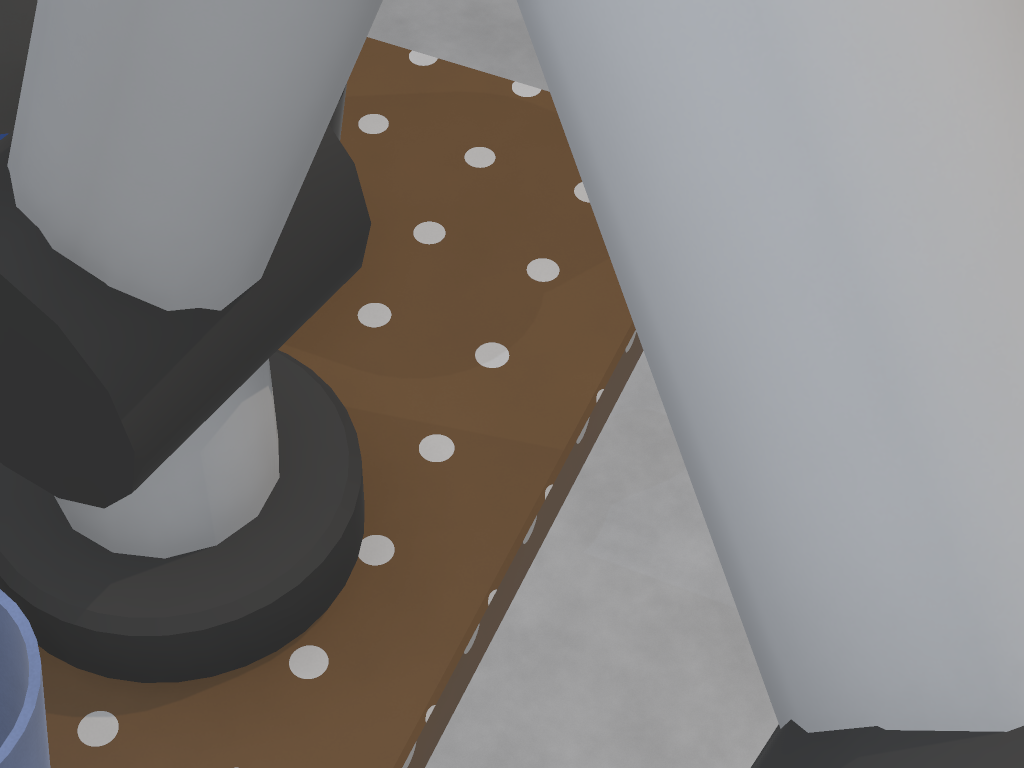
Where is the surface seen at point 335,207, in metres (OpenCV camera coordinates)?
(-0.050, -0.050, 0.515)

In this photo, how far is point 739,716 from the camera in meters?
1.37

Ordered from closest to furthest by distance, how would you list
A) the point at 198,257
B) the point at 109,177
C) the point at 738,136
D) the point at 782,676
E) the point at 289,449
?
the point at 738,136
the point at 782,676
the point at 109,177
the point at 198,257
the point at 289,449

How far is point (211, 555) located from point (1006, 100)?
0.38 m

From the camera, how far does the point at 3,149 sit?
19.27 inches

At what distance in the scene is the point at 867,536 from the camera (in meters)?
0.25

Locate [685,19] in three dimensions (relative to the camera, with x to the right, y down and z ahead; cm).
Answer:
(2.3, -4.8, 23.9)

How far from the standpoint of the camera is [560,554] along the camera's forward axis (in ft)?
4.81

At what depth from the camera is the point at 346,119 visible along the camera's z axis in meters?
0.76

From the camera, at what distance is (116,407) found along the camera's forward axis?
46.3cm

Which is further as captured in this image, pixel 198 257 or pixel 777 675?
pixel 198 257

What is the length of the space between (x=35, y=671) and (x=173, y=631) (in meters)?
0.09

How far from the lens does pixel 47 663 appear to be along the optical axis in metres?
0.58

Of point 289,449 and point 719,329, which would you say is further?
point 289,449

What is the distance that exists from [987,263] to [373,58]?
1.873 feet

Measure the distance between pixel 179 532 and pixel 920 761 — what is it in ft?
1.15

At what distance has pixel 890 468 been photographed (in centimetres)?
24.4

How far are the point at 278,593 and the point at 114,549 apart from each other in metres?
0.05

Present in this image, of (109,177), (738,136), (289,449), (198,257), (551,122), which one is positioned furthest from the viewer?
(551,122)

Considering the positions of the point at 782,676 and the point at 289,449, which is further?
the point at 289,449

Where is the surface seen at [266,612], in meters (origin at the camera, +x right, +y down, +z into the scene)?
(-0.076, 0.071, 0.563)

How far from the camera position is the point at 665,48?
24.2cm

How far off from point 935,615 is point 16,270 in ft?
0.92
